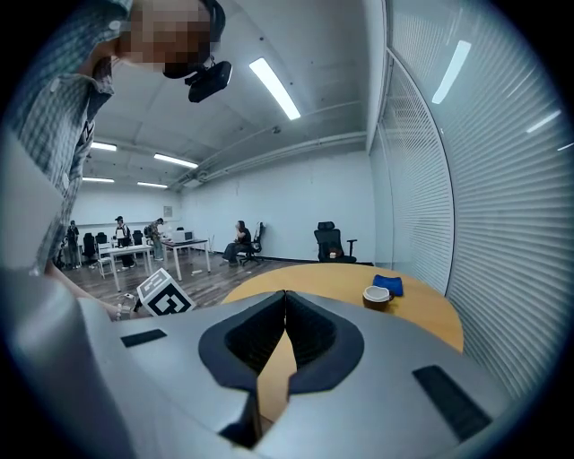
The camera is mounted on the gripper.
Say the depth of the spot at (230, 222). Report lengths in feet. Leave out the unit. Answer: 13.9
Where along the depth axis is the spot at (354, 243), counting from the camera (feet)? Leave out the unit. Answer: 8.9
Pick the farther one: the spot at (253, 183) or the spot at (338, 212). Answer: spot at (253, 183)
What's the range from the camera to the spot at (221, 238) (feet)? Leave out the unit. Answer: 14.6
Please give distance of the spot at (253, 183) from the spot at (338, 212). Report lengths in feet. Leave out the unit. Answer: 8.3
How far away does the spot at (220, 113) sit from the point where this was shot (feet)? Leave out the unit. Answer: 7.7
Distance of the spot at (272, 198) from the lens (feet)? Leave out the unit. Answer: 11.6
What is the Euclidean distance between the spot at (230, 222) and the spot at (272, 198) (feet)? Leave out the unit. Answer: 5.7
